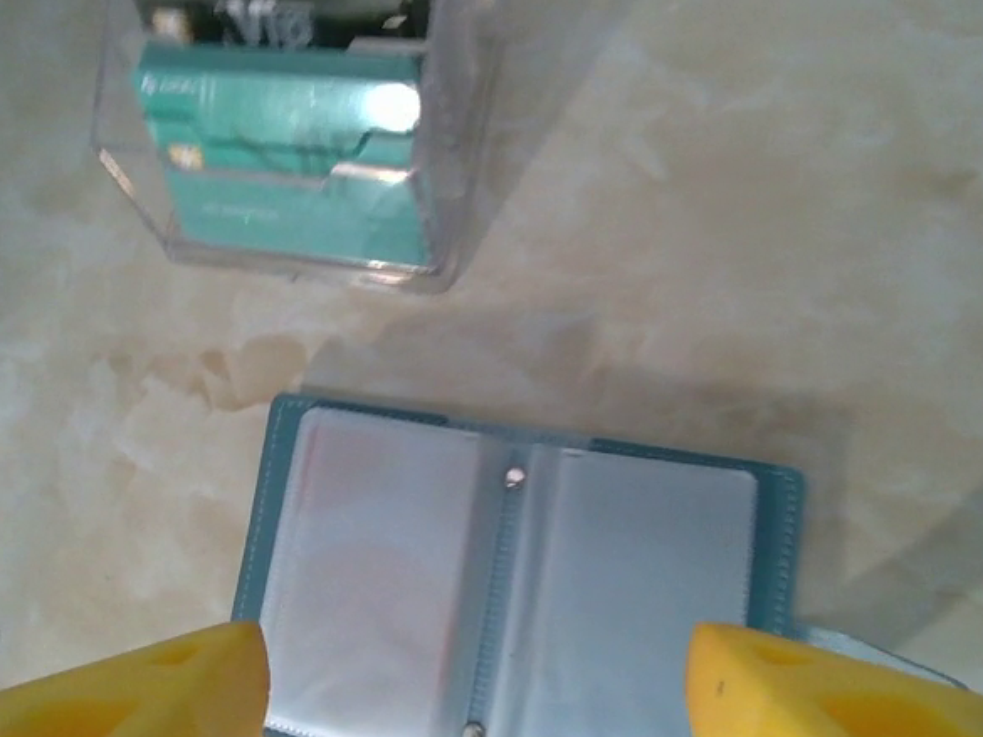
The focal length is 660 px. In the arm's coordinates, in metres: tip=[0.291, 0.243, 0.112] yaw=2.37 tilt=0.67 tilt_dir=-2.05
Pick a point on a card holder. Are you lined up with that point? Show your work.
Card holder: at (516, 601)
Where the gripper would land if lowered vertically: (551, 595)
Error right in the picture ≈ -0.011 m
Error up in the picture ≈ -0.002 m
Picture right, in the arm's axes = (cos(yaw), sin(yaw)) = (cos(2.37), sin(2.37)) = (-0.717, 0.697)
Picture up, in the arm's axes = (-sin(yaw), cos(yaw)) = (-0.697, -0.717)
Move = error right * picture right + error up * picture up = -0.011 * (-0.717, 0.697) + (-0.002) * (-0.697, -0.717) = (0.009, -0.006) m
New position = tip + move = (0.291, 0.243) + (0.009, -0.006) = (0.300, 0.237) m
Distance to move = sqrt(0.009^2 + (-0.006)^2) = 0.011 m
Lined up (within 0.02 m)? 0.011 < 0.02, so yes
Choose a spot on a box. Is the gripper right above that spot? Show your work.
Box: at (289, 148)
Where the gripper would land if lowered vertically: (551, 595)
Error right in the picture ≈ -0.068 m
Error up in the picture ≈ 0.126 m
Picture right, in the arm's axes = (cos(yaw), sin(yaw)) = (cos(2.37), sin(2.37)) = (-0.717, 0.697)
Picture up, in the arm's axes = (-sin(yaw), cos(yaw)) = (-0.697, -0.717)
Move = error right * picture right + error up * picture up = -0.068 * (-0.717, 0.697) + 0.126 * (-0.697, -0.717) = (-0.039, -0.138) m
New position = tip + move = (0.291, 0.243) + (-0.039, -0.138) = (0.252, 0.105) m
Distance to move = sqrt((-0.039)^2 + (-0.138)^2) = 0.143 m
Lined up (within 0.02 m)? 0.143 >= 0.02, so no
